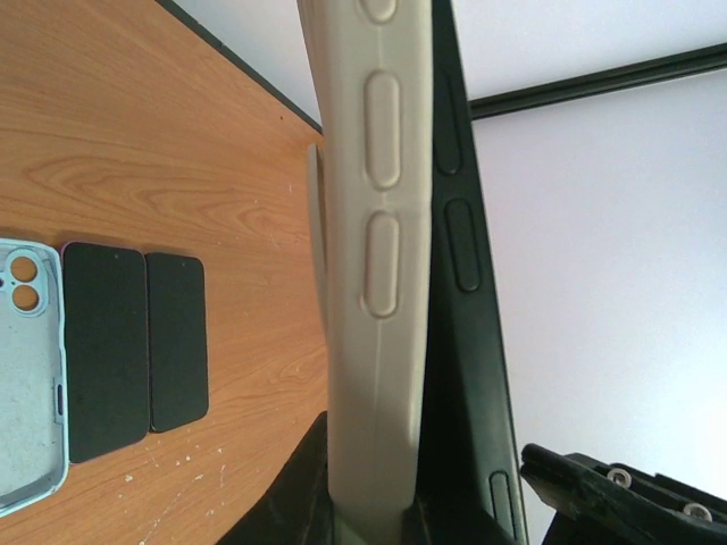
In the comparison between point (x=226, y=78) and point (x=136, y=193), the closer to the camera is point (x=136, y=193).
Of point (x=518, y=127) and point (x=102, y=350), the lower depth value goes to point (x=102, y=350).
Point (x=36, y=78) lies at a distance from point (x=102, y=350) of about 188 mm.
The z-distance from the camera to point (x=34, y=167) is 285 mm.
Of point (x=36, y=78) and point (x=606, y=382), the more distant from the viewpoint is point (x=606, y=382).
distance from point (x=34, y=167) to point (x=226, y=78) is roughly 286 mm
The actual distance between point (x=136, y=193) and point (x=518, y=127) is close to 669 mm.
